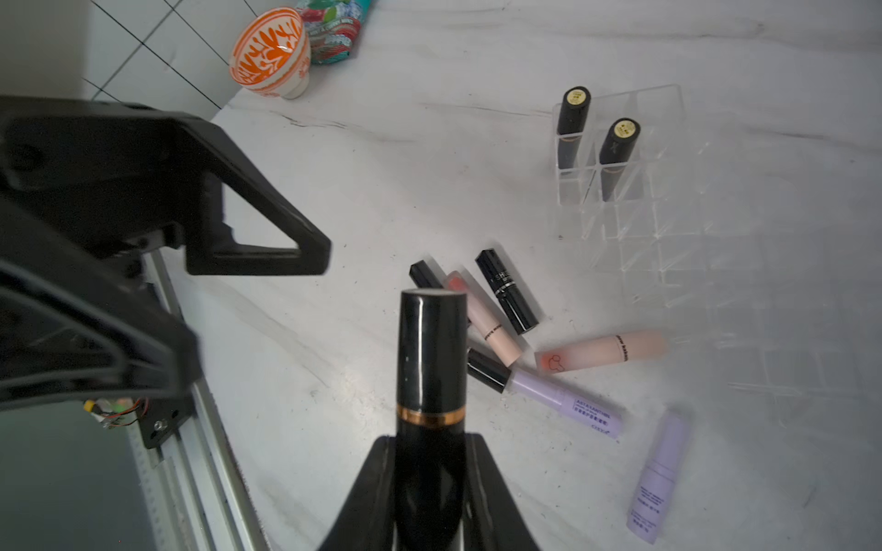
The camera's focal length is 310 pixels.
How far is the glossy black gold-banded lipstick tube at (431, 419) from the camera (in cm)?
8.3
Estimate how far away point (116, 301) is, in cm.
7.3
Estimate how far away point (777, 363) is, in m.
0.22
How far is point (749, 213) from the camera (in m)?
0.25
